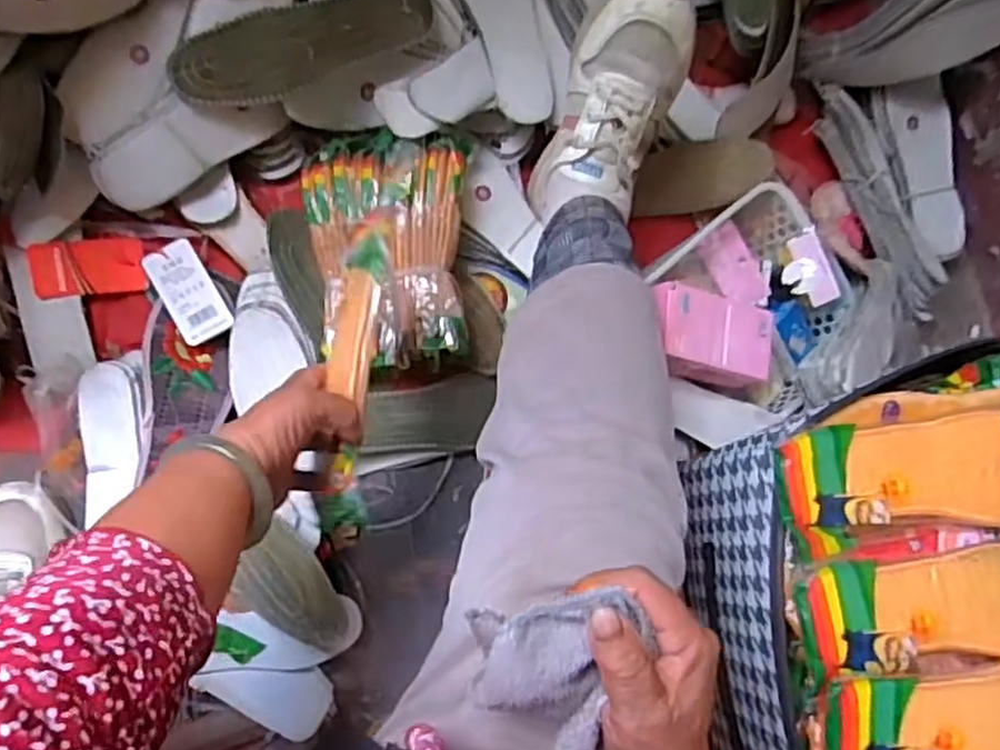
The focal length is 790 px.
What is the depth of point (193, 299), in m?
0.69
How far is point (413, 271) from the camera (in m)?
0.65
